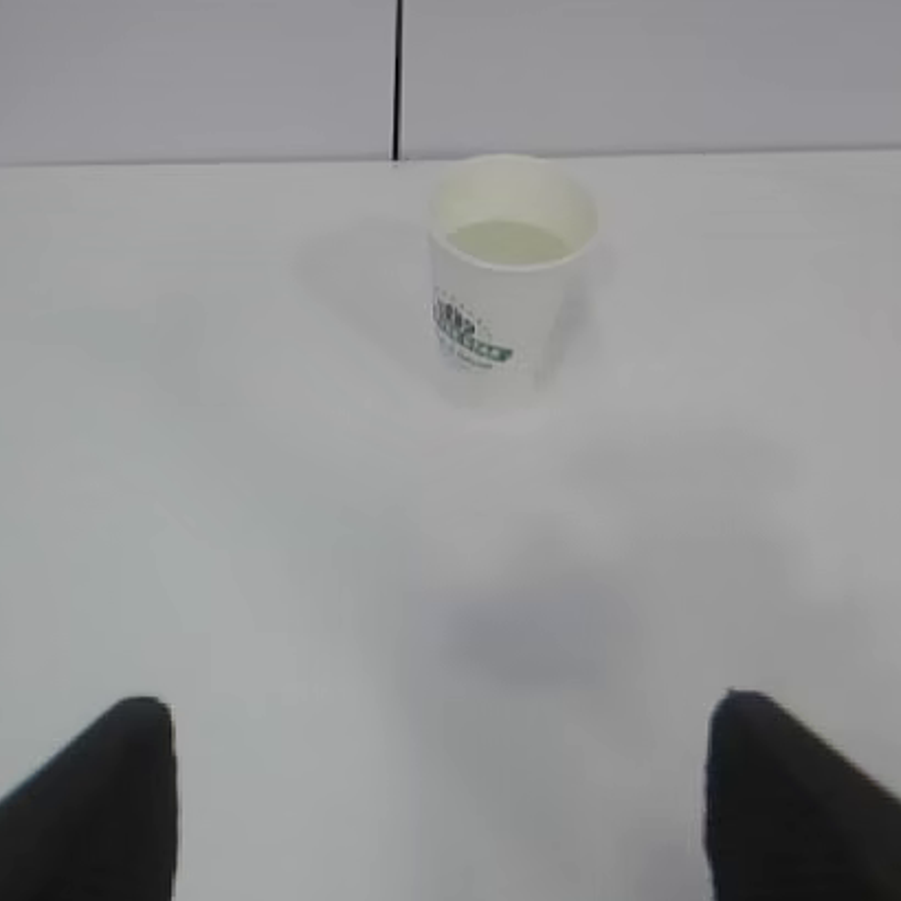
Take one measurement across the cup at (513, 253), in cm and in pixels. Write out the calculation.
Physical size ≈ 10.8 cm
Edge pixels: (513, 154), (513, 398)
Apparent size = 398 - 154 = 244 px
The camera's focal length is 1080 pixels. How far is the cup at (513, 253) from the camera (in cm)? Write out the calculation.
Depth = focal length × physical size / apparent size = 1080 × 10.8 / 244 = 47.8 cm
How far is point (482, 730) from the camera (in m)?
0.40
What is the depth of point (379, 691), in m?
0.40
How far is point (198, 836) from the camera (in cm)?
36.5
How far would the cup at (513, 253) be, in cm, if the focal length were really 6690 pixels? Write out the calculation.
Depth = focal length × physical size / apparent size = 6690 × 10.8 / 244 = 296.1 cm
